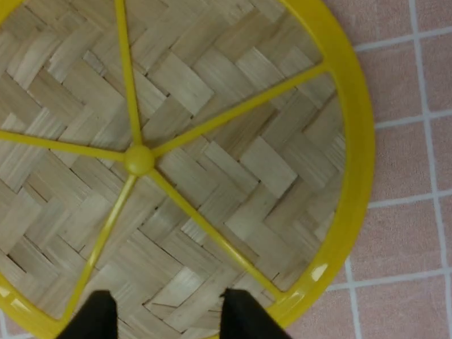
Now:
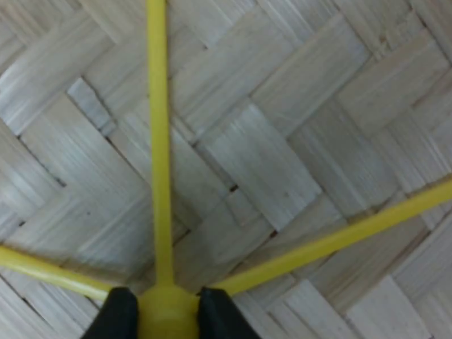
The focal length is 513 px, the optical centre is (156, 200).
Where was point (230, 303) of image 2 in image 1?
on the gripper
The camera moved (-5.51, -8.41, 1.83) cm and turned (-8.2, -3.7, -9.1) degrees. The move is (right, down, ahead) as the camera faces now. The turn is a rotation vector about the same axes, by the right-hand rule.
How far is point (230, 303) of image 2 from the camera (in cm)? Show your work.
Match in image 1: it moves with the camera, so can't triangulate
Estimated depth ~ 10.6 cm
